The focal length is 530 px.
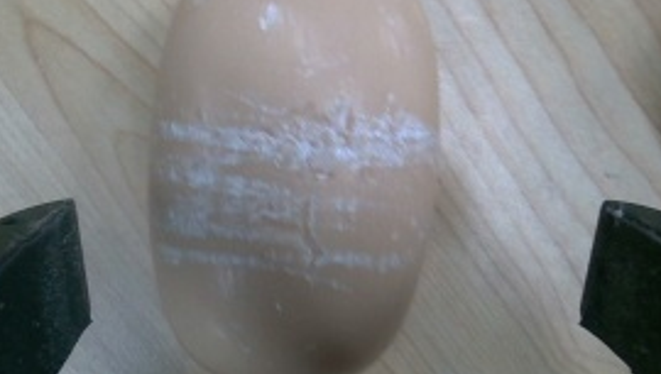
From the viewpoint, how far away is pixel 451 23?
12.3 centimetres

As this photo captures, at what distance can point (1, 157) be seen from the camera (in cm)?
11.7

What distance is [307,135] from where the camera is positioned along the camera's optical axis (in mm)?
91

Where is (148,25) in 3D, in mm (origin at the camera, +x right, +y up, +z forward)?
(-40, 36, 117)

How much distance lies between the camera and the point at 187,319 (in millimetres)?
101

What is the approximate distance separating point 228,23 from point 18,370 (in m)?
0.063

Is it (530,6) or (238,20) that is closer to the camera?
(238,20)

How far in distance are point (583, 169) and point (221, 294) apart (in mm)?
90

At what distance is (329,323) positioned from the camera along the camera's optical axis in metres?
0.098

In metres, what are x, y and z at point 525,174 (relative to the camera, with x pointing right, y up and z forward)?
(0.046, 0.003, 0.129)

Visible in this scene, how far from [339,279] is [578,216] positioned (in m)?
0.069

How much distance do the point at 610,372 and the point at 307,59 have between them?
11.1 centimetres

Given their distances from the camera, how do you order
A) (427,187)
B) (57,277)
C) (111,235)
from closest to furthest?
(57,277), (427,187), (111,235)

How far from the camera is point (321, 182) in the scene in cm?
9.2

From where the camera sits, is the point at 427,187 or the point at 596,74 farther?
the point at 596,74

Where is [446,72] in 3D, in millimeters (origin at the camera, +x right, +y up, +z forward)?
(26, 26, 124)

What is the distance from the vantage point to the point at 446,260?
0.425 ft

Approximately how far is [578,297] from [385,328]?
0.059 meters

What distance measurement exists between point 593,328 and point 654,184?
0.200ft

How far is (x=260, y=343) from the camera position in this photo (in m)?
0.099

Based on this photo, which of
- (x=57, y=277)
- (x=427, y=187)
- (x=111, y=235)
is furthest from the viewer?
(x=111, y=235)

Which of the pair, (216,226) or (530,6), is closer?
(216,226)

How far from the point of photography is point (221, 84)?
0.091m
